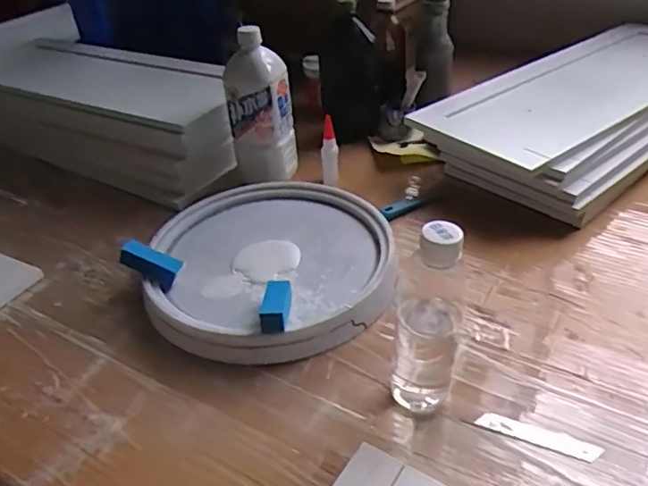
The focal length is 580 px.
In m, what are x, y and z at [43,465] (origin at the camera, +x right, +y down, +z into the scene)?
(-0.246, 0.195, 0.507)

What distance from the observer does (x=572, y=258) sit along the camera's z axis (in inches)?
27.83

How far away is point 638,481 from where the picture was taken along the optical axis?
469mm

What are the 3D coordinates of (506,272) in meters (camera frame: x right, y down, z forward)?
(0.217, 0.035, 0.690)

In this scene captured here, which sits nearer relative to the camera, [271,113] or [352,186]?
[271,113]

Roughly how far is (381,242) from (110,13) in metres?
1.156

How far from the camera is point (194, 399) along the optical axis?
562mm

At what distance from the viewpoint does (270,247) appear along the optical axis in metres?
0.716

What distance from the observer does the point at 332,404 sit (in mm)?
547

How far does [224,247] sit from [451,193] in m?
0.333

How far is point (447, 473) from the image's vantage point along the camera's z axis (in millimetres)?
480

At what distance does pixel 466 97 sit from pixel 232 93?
36.4 centimetres

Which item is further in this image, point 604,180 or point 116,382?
point 604,180

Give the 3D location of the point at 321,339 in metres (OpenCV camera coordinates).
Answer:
(-0.003, 0.100, 0.595)

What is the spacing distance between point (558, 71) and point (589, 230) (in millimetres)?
359

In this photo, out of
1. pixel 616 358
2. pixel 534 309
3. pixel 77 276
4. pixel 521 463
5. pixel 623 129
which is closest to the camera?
pixel 521 463

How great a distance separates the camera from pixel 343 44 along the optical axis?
0.906m

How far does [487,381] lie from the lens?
0.557 metres

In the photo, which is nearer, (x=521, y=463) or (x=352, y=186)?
(x=521, y=463)

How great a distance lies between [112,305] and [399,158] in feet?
1.636

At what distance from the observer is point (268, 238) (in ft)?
2.393

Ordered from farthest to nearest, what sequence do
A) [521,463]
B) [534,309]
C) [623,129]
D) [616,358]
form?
[623,129], [534,309], [616,358], [521,463]

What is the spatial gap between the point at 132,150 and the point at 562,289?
1.069 meters
